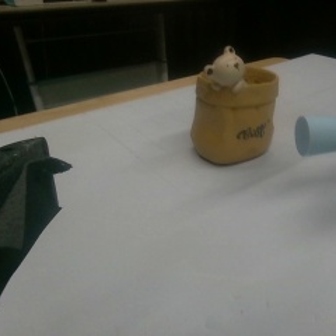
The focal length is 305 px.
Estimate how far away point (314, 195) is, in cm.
32.9
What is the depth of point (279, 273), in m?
0.245
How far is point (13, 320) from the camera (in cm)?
20.2
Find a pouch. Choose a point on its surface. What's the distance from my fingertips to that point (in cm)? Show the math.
Where the fingertips would meet: pixel (203, 155), depth ≈ 10.8 cm
Pouch: pixel (237, 118), depth ≈ 37.3 cm
Forward = object depth − fingertip depth = 37.3 − 10.8 = 26.5 cm
Right of the fingertips ≈ 5.3 cm
Down from the fingertips ≈ -5.7 cm
Total distance = √(forward² + right² + down²) = √(26.5² + 5.3² + (-5.7)²) = 27.6 cm
